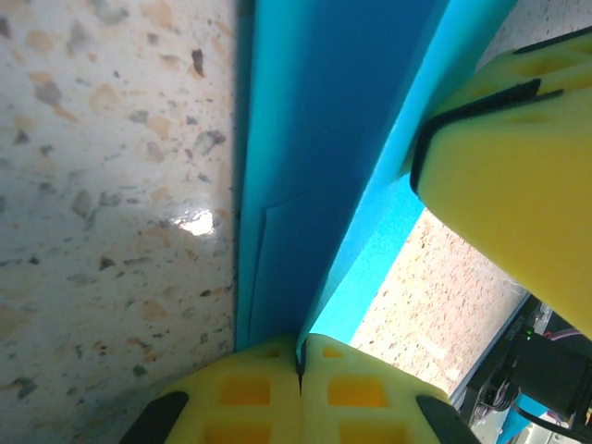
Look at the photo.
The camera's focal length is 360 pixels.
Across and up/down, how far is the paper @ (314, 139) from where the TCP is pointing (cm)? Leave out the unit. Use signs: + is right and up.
+0.2, +5.6
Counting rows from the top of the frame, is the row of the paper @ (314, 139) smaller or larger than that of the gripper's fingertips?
smaller
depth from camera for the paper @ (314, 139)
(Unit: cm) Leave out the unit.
6.7
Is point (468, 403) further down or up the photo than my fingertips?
down
